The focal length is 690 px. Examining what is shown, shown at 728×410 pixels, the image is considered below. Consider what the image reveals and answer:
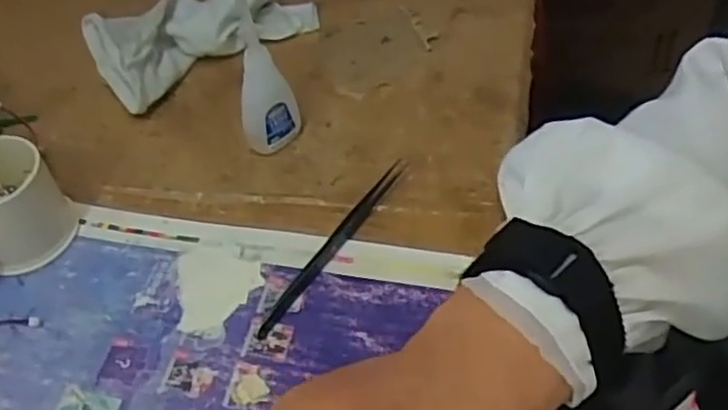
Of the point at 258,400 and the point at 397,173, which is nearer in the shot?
the point at 258,400

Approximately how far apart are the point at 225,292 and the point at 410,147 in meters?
0.136

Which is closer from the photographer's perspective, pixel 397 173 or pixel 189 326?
pixel 189 326

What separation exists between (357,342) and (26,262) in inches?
7.04

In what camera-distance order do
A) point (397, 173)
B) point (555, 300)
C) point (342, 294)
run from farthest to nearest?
point (397, 173)
point (342, 294)
point (555, 300)

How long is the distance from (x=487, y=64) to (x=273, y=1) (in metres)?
0.165

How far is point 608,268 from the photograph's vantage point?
0.274 m

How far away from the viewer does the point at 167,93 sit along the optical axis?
0.445 metres

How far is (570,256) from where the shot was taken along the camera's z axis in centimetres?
27.2

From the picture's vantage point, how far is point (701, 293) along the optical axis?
0.281m

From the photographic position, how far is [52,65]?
18.63 inches

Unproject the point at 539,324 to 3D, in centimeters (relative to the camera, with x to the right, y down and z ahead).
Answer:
(6.3, 4.3, 25.3)

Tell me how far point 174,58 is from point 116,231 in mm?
147

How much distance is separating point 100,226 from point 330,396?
213 millimetres

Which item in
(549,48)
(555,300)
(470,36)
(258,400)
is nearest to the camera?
(555,300)

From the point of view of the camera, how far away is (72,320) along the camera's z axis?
0.333m

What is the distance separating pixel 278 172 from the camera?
39.3 centimetres

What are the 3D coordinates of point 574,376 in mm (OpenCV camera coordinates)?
(76, 62, 256)

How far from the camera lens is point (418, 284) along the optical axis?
0.338 m

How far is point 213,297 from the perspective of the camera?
33.9cm

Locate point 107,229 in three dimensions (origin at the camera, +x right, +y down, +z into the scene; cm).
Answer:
(-14.0, 1.3, 37.2)

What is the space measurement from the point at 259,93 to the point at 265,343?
0.141 meters

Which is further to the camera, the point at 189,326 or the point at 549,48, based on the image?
the point at 549,48
